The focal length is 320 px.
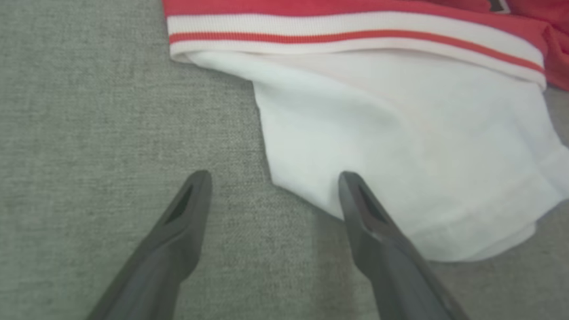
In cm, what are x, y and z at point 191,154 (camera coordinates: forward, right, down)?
(10.6, -3.1, -0.2)

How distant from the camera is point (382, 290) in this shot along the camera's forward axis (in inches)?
3.00

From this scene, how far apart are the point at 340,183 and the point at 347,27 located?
0.07 metres

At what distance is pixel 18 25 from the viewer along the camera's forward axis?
11.6 cm

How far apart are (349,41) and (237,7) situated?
4.8 cm

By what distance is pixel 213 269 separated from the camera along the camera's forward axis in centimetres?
9.2

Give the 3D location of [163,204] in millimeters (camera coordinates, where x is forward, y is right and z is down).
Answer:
(97, -38, 14)

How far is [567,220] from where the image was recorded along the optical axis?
0.433ft

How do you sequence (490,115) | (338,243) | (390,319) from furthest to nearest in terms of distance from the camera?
(490,115) → (338,243) → (390,319)

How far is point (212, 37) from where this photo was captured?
4.72 inches

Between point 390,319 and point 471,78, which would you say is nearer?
point 390,319

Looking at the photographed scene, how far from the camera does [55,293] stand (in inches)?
3.17

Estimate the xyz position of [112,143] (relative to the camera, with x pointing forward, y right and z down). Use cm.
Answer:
(10.2, -5.7, -0.6)

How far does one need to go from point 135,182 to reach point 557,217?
16.3 cm

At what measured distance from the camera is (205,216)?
0.09 metres

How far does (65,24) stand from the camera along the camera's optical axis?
0.12 meters

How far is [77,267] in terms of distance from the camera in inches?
3.30

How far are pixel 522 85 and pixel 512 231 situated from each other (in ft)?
0.20

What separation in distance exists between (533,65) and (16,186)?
7.83 inches

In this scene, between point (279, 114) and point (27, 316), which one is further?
point (279, 114)

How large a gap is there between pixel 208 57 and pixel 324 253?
0.08 meters

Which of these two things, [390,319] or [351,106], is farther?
[351,106]

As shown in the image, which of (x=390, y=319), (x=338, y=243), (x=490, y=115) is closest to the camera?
(x=390, y=319)
